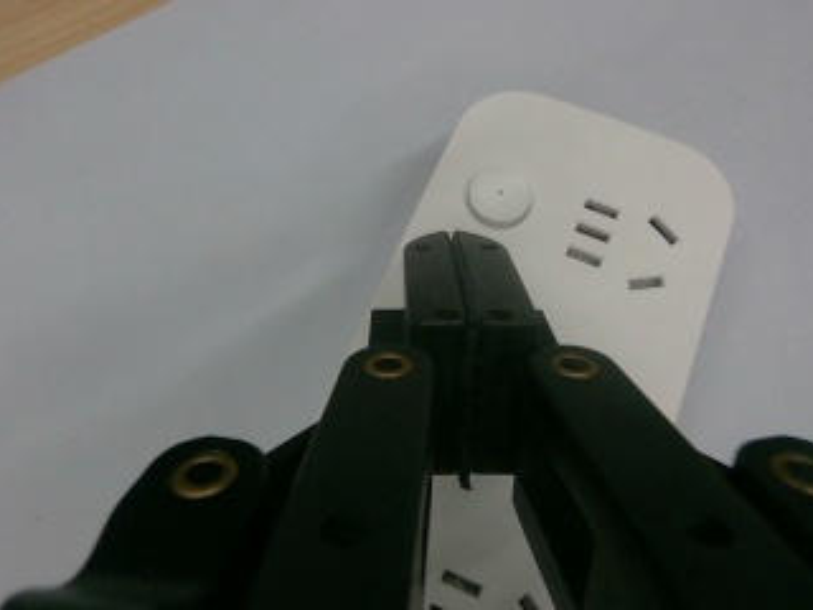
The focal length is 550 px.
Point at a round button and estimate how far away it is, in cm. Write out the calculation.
Position in the image: (501, 194)
Endpoints: (468, 199), (532, 199)
Size in the image = 532 − 468 = 64 px
Actual size ≈ 1.4 cm
Distance = focal length × actual size ÷ size in the image = 550 × 1.4 ÷ 64 = 12.0 cm
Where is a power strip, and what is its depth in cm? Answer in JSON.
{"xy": [621, 268], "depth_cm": 12.2}
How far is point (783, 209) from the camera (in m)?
0.159
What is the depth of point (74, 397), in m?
0.146
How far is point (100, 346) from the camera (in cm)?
15.1
